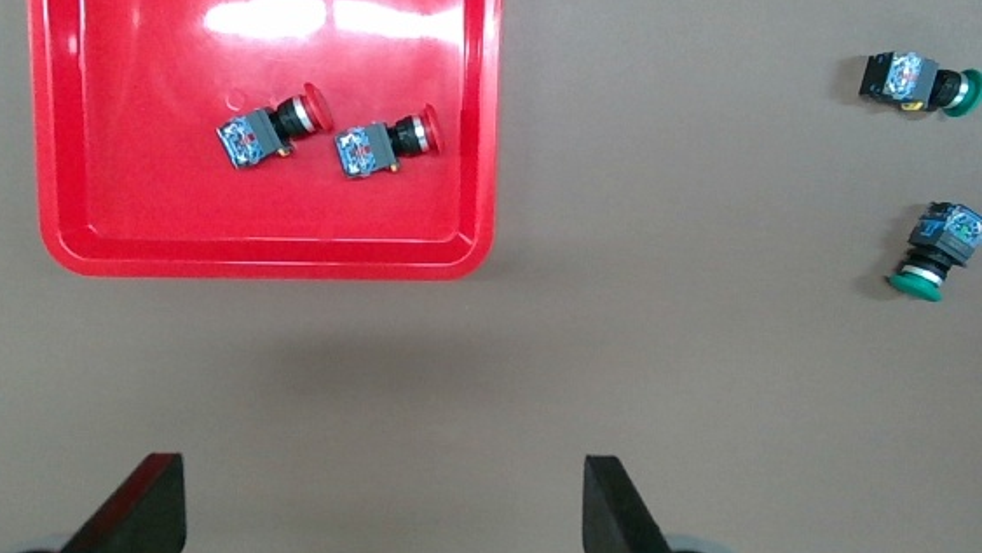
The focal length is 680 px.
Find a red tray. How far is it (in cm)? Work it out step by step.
Position in the image: (182, 18)
Endpoints: (33, 87), (495, 95)
Size in pixels = √((495 - 33)² + (95 - 87)²) = 462 px
True size ≈ 33.1 cm
Depth = focal length · true size / size in pixels = 680 · 33.1 / 462 = 48.7 cm
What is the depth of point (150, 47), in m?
0.502
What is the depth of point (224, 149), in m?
0.516
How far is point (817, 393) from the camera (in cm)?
58.0
